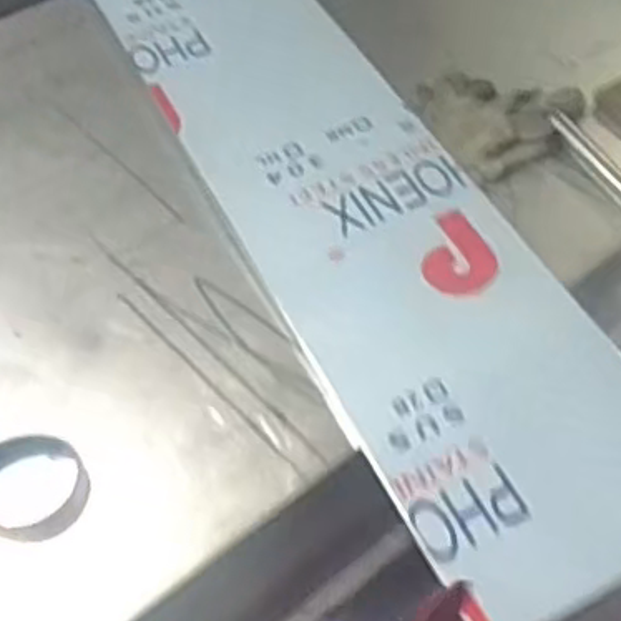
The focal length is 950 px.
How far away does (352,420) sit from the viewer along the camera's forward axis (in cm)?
73.5

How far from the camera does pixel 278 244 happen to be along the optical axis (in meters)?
0.858

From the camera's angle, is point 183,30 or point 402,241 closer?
point 402,241

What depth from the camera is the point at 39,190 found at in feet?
3.089

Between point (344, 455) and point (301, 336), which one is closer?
point (344, 455)

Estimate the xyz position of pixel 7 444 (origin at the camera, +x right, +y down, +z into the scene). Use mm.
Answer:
(-228, 102, 741)

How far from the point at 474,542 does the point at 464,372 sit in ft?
0.469

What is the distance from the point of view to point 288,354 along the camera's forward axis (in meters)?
0.786

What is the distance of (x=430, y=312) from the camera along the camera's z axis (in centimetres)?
78.6

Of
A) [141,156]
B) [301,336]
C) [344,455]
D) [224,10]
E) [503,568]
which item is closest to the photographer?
[503,568]

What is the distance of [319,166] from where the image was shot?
35.61 inches

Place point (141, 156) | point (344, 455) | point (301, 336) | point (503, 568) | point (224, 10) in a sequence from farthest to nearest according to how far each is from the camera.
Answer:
point (224, 10) → point (141, 156) → point (301, 336) → point (344, 455) → point (503, 568)

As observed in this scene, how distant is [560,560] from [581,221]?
36.8 cm

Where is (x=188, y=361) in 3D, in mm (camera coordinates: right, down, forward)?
(-100, 42, 793)

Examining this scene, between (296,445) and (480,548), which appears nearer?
(480,548)

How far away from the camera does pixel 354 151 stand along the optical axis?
91.0 cm

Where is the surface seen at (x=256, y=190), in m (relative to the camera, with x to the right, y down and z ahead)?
(-0.049, -0.112, 0.900)

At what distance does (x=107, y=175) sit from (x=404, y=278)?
1.067ft

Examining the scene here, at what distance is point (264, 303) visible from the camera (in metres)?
0.821

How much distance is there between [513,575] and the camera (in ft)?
2.109

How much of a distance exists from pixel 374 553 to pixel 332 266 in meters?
0.259

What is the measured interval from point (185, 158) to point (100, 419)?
303mm

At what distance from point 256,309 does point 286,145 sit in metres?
0.191
